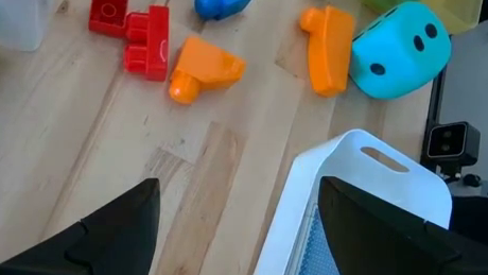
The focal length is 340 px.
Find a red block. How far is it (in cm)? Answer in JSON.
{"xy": [107, 9], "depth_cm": 31.2}
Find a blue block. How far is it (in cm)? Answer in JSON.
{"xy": [223, 0], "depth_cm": 34.3}
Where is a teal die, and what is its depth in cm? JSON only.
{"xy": [402, 46], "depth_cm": 35.1}
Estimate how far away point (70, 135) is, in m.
0.299
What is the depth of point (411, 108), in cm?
44.6
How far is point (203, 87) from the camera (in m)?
0.334
